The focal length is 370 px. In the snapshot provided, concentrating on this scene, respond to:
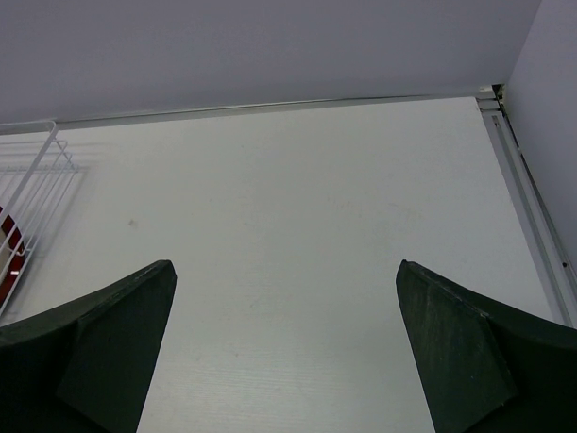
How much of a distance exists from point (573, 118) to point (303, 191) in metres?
0.395

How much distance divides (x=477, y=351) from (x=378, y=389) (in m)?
0.402

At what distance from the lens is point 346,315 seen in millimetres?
496

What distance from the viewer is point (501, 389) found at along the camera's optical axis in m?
0.076

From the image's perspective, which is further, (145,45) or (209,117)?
(209,117)

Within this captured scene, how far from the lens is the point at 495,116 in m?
0.675

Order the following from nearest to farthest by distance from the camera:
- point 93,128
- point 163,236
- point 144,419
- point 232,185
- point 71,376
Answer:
point 71,376 < point 144,419 < point 163,236 < point 232,185 < point 93,128

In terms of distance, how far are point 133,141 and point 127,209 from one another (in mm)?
179

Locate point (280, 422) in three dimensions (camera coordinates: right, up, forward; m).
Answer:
(-0.010, -0.243, 0.437)

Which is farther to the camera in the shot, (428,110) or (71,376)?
(428,110)

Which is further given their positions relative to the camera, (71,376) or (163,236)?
(163,236)

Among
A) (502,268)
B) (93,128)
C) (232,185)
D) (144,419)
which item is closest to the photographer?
(144,419)

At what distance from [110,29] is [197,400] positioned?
0.634 meters

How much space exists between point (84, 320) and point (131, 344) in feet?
0.093

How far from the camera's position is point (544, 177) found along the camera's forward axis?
1.923ft

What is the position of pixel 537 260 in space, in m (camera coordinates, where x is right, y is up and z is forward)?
(0.343, -0.061, 0.512)

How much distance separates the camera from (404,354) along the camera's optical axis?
18.09 inches

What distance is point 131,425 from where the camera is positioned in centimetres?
11.0

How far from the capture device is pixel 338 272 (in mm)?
533

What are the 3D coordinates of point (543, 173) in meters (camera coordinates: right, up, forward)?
(0.402, 0.069, 0.586)

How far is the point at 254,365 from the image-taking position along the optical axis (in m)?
0.477

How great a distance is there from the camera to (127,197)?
26.42 inches

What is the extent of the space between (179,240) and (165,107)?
35.7 cm
